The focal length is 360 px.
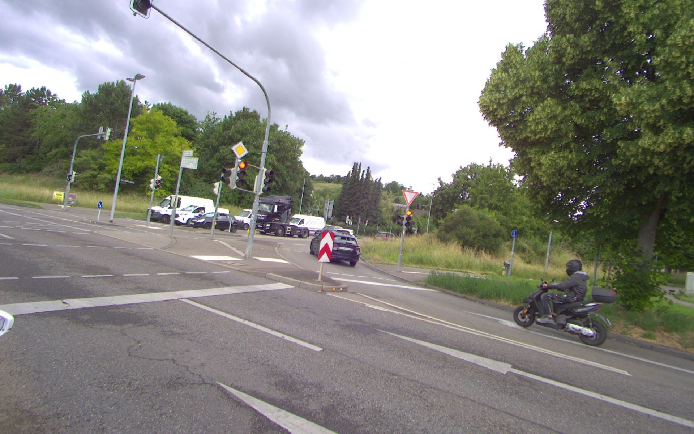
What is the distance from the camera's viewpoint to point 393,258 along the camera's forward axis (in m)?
22.7

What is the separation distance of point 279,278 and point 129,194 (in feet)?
153

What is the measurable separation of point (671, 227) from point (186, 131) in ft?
216

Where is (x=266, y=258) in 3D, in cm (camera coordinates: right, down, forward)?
(-309, 114, 1350)

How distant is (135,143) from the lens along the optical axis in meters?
45.6

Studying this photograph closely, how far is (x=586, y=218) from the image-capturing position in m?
11.7

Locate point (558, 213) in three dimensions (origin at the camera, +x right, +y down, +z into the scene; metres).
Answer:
(7.02, -0.41, 11.90)

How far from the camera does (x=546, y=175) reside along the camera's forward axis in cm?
955

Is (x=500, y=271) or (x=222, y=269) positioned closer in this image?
(x=222, y=269)

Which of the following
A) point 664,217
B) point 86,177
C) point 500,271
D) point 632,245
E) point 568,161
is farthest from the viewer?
point 86,177

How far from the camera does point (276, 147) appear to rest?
191 ft

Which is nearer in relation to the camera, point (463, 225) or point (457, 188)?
point (463, 225)

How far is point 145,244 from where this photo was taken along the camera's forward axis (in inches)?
498

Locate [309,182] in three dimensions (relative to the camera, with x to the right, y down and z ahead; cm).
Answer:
(-792, -846, 7147)

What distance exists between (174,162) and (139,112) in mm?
7743

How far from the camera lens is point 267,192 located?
497 inches

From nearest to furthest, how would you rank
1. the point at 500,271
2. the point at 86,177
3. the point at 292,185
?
the point at 500,271 → the point at 86,177 → the point at 292,185

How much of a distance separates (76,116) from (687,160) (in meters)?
62.2

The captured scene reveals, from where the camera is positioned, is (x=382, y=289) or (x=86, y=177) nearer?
(x=382, y=289)

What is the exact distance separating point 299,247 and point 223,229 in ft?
31.5

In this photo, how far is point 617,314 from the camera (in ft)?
33.3

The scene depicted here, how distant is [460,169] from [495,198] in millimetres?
14025

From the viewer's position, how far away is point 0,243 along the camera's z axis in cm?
887
